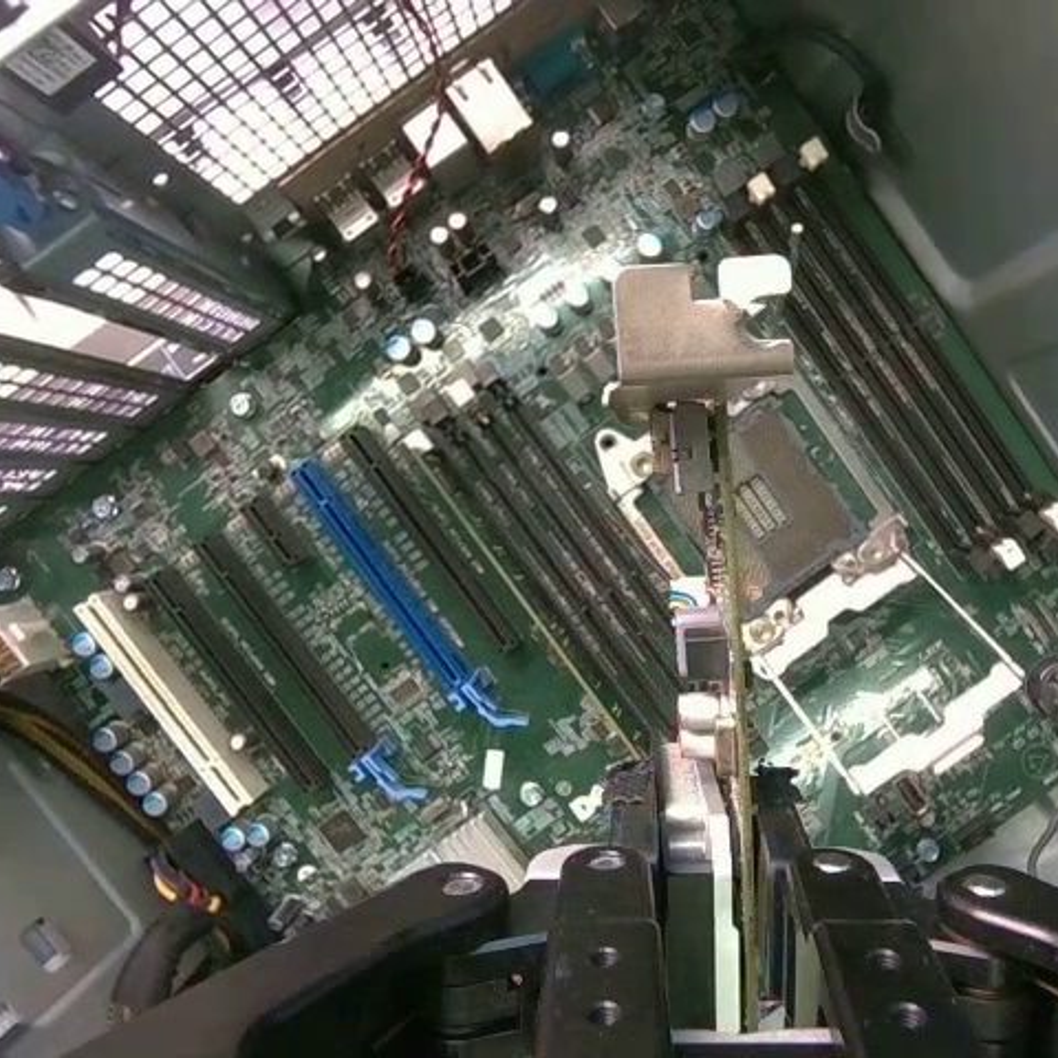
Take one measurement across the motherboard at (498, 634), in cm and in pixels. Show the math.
True size ~ 30.5 cm
Opposite edges: (218, 839), (941, 311)
Size in the image = sqrt((941 - 218)**2 + (839 - 311)**2) = 895 px
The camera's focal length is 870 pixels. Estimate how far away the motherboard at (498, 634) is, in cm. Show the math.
Depth = focal length * true size / size in the image = 870 * 30.5 / 895 = 29.6 cm
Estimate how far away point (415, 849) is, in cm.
30.0
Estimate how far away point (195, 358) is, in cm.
27.2
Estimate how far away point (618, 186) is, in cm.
29.0
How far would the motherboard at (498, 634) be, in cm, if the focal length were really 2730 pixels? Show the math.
Depth = focal length * true size / size in the image = 2730 * 30.5 / 895 = 93.0 cm
